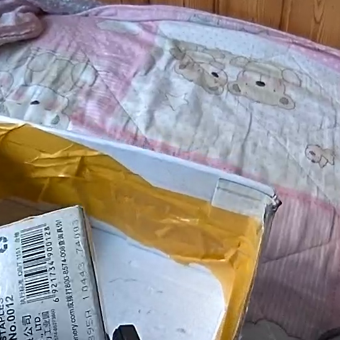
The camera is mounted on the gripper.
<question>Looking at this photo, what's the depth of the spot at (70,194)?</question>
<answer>About 27.6cm.</answer>
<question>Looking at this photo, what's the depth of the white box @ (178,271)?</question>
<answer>About 29.3cm.</answer>
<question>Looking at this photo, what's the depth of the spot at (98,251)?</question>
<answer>About 30.2cm.</answer>
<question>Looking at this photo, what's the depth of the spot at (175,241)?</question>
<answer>About 27.3cm.</answer>
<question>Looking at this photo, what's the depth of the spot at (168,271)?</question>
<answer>About 29.3cm.</answer>
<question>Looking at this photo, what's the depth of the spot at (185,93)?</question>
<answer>About 42.0cm.</answer>
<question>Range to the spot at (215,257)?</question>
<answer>About 26.9cm.</answer>
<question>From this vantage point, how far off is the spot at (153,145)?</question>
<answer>About 37.4cm.</answer>
